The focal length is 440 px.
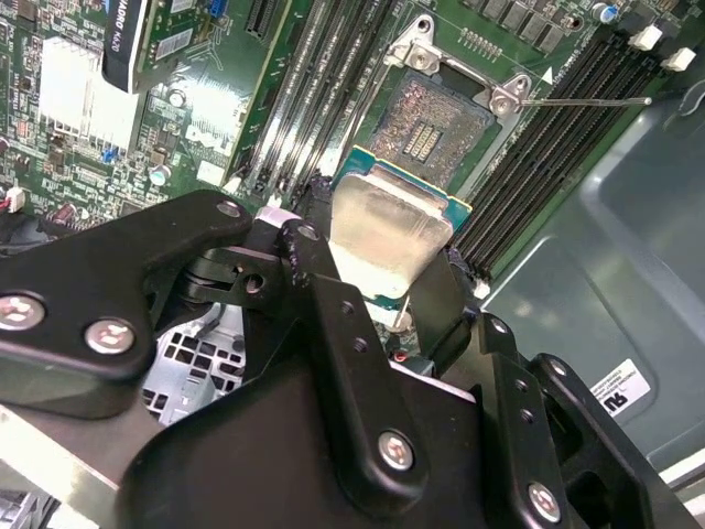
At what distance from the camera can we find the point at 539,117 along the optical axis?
0.219 meters

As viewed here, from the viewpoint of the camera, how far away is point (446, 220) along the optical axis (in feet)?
0.473

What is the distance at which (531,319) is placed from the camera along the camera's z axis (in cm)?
24.1

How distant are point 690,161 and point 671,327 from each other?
0.077 meters

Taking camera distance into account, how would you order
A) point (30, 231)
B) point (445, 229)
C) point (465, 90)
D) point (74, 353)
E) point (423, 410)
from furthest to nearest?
1. point (30, 231)
2. point (465, 90)
3. point (445, 229)
4. point (423, 410)
5. point (74, 353)

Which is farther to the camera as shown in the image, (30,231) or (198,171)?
(30,231)

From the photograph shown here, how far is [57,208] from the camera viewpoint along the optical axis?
0.256 meters

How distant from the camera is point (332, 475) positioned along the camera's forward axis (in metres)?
0.061

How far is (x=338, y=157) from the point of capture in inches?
9.18

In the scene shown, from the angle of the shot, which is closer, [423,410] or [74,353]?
[74,353]

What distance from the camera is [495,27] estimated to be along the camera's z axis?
19.7 cm

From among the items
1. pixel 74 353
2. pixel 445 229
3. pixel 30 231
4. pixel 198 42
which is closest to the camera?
pixel 74 353

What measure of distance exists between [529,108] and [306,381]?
199mm

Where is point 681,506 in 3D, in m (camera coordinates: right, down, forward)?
(0.064, 0.047, 0.084)

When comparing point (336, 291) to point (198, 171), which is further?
point (198, 171)

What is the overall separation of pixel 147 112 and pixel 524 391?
21.9 cm

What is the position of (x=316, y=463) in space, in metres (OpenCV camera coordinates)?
(-0.005, 0.029, 0.062)

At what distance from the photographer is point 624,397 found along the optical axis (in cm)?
17.3

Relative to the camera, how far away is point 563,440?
10.1cm

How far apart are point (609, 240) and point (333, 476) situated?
0.201 m

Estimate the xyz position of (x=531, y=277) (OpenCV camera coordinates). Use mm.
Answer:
(106, 9, 254)

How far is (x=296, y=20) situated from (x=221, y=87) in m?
0.055

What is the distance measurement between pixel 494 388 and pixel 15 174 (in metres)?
0.277
